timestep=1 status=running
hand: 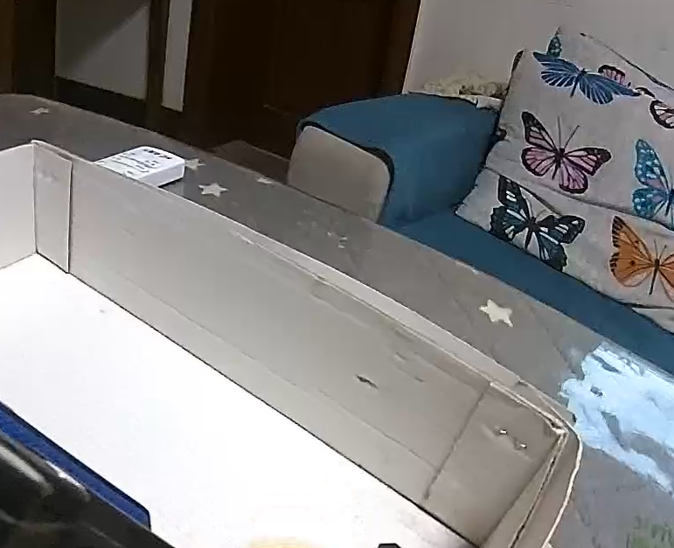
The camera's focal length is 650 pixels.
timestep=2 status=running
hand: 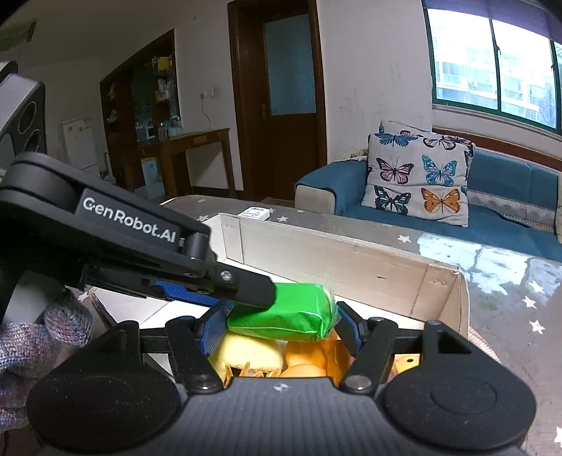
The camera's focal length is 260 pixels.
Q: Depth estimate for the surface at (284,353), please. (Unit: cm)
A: The camera depth at the surface at (284,353) is 16.8 centimetres.
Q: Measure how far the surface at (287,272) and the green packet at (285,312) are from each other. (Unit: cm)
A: A straight line from the surface at (287,272) to the green packet at (285,312) would be 17.8 centimetres long.
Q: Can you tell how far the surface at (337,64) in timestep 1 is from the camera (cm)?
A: The surface at (337,64) in timestep 1 sits 232.7 centimetres from the camera.
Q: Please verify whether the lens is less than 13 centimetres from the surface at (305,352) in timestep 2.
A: no
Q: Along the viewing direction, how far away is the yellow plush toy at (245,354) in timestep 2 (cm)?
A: The depth of the yellow plush toy at (245,354) in timestep 2 is 15.5 centimetres.
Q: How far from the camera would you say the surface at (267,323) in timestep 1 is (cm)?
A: The camera is separated from the surface at (267,323) in timestep 1 by 26.4 centimetres.
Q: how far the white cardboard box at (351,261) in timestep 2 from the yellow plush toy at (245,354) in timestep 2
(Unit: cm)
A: A straight line from the white cardboard box at (351,261) in timestep 2 to the yellow plush toy at (245,354) in timestep 2 would be 14.7 centimetres long.
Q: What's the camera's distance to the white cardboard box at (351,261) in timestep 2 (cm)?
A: The picture puts the white cardboard box at (351,261) in timestep 2 at a depth of 25.5 centimetres.
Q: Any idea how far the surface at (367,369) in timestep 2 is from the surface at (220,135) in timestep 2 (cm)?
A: Between the surface at (367,369) in timestep 2 and the surface at (220,135) in timestep 2, the distance is 253.9 centimetres.
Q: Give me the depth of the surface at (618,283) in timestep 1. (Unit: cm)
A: From where the picture was taken, the surface at (618,283) in timestep 1 is about 132.0 centimetres away.
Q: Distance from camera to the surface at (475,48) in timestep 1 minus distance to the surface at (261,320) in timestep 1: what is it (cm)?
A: The depth gap between the surface at (261,320) in timestep 1 and the farther surface at (475,48) in timestep 1 is 160.8 centimetres.
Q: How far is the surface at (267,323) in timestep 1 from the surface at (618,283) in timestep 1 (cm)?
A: Taking depth into account, the surface at (267,323) in timestep 1 and the surface at (618,283) in timestep 1 are 123.5 centimetres apart.
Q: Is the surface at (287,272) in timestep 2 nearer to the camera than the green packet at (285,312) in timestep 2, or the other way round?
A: Weighing the green packet at (285,312) in timestep 2 against the surface at (287,272) in timestep 2 for camera distance, the nearer is the green packet at (285,312) in timestep 2.
